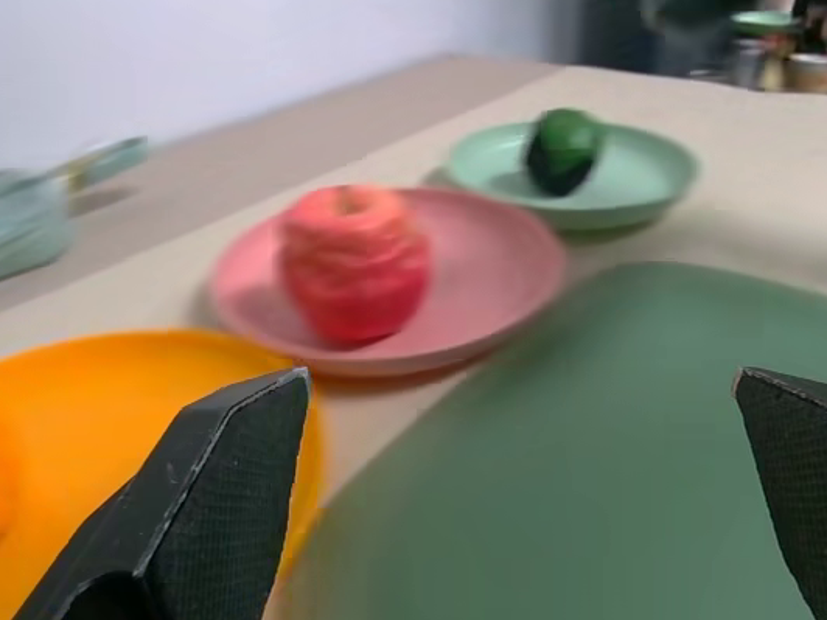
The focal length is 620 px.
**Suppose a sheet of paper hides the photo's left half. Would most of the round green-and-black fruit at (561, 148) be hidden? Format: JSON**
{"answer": "no"}

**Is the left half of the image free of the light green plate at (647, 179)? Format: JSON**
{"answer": "yes"}

